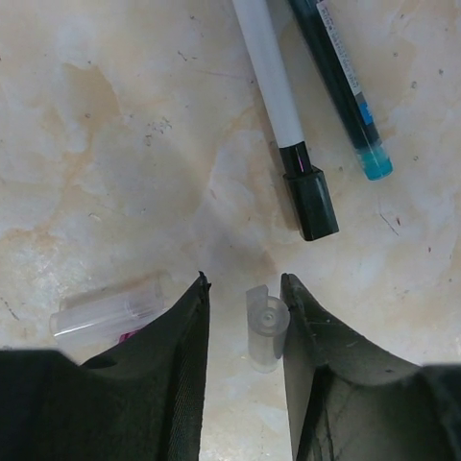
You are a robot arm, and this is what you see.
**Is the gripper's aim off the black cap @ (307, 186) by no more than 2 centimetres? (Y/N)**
N

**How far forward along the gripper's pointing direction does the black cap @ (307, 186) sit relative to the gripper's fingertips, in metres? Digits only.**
0.019

